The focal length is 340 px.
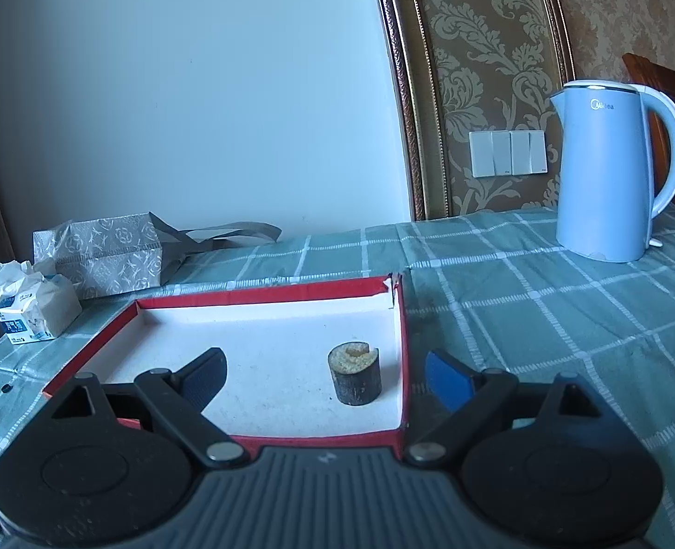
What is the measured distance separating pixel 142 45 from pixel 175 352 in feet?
2.40

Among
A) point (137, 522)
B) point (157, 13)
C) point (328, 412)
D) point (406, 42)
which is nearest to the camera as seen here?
point (137, 522)

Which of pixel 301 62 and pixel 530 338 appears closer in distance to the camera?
pixel 530 338

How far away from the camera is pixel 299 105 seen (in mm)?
650

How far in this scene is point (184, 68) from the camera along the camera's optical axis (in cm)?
61.3

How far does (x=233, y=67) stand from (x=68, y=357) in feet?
2.06

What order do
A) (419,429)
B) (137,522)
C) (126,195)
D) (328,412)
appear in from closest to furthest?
1. (137,522)
2. (419,429)
3. (328,412)
4. (126,195)

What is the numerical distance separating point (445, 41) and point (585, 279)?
1.582ft

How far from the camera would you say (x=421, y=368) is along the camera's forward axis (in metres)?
0.26

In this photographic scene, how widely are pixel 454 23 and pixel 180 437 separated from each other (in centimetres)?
71.0

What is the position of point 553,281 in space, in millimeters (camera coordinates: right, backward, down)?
(243, -335, 9)

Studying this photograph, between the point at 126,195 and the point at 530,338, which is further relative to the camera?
the point at 126,195

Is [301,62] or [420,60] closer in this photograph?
[420,60]

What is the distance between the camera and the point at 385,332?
30.6 cm

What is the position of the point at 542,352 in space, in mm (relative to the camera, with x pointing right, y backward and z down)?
(169, -244, 64)

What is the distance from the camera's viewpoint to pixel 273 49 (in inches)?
23.63

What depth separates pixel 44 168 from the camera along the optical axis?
69.1 centimetres

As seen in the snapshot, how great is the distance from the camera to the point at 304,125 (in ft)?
2.19

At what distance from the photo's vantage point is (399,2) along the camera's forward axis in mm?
476

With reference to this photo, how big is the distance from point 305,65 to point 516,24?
448mm

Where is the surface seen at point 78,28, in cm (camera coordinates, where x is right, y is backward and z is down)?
(-68.4, -53.7, -65.4)

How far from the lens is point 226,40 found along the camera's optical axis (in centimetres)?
59.0

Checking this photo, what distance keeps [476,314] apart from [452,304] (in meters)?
0.03
